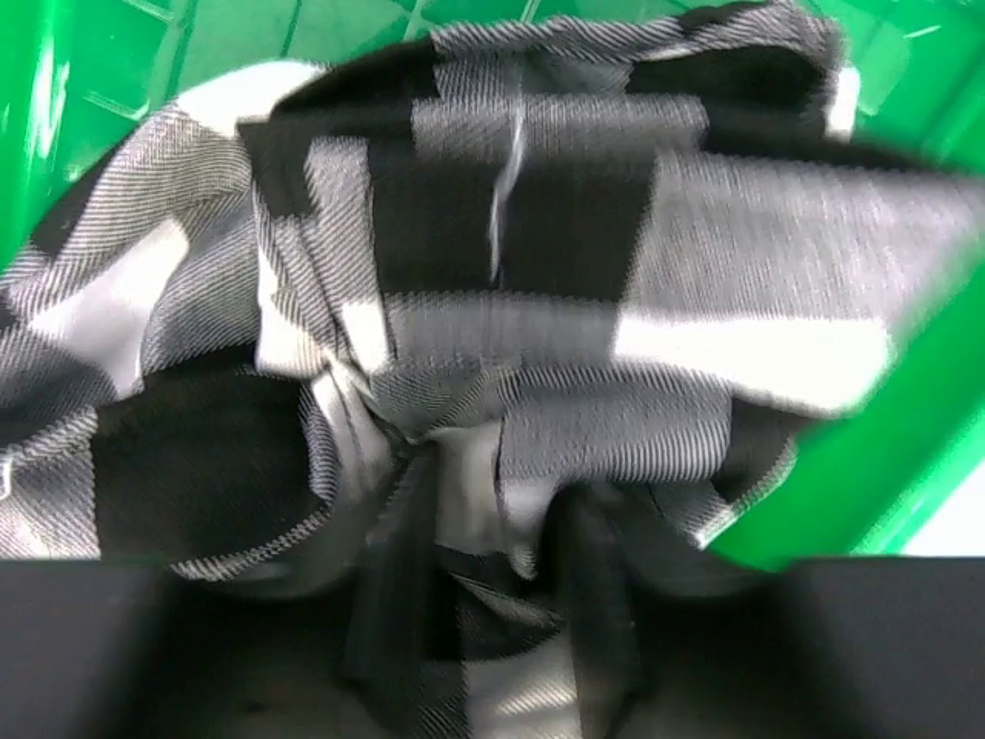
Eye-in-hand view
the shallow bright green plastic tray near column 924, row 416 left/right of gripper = Right.
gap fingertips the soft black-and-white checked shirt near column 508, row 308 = 0.063 m.
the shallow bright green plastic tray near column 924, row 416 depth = 0.131 m.
